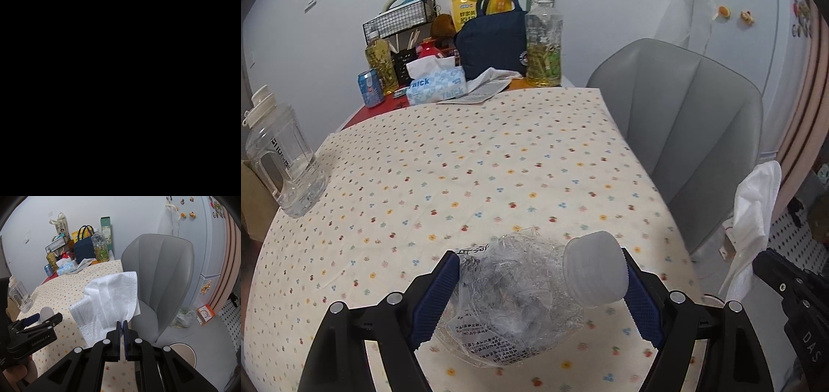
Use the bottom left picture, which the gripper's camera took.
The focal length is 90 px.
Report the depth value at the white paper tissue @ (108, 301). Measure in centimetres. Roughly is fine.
12

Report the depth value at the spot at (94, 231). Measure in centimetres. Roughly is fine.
43

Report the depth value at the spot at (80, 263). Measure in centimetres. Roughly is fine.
58

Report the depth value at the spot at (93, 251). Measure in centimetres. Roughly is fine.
57

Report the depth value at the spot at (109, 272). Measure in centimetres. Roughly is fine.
42

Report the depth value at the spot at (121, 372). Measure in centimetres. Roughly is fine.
13

